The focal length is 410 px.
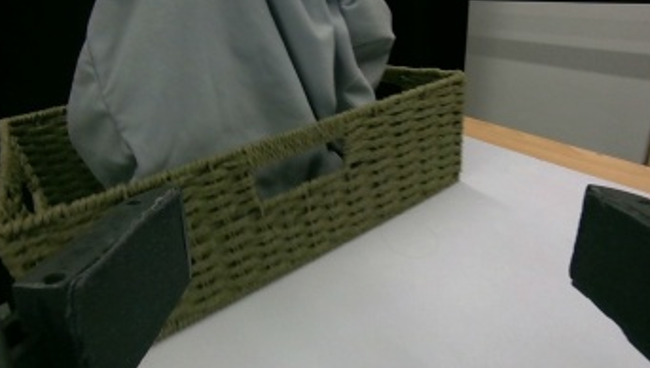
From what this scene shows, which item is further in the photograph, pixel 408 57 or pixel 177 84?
pixel 408 57

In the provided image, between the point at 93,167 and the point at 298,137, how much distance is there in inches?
5.58

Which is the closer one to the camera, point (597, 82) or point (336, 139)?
point (336, 139)

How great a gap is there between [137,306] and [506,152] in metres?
0.481

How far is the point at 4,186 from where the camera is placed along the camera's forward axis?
0.285m

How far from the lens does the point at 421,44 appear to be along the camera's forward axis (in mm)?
1489

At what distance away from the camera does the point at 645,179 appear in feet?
1.342

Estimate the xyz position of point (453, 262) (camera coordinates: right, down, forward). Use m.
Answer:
(0.106, 0.064, 0.334)

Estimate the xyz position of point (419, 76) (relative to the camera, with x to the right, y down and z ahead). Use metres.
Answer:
(0.102, -0.115, 0.434)

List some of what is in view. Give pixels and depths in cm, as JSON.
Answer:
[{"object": "garment", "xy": [226, 52], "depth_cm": 29.1}, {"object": "basket wall", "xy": [359, 165], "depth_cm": 35.3}]

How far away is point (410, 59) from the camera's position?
153.1 cm

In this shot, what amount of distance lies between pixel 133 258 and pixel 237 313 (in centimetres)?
26.0

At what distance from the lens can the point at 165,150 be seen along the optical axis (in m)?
0.275

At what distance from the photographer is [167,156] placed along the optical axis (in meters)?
0.276

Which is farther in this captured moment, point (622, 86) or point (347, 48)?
point (622, 86)

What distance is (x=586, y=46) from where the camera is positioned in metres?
1.322

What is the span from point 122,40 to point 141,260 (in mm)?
238

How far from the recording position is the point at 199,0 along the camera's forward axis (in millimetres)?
275
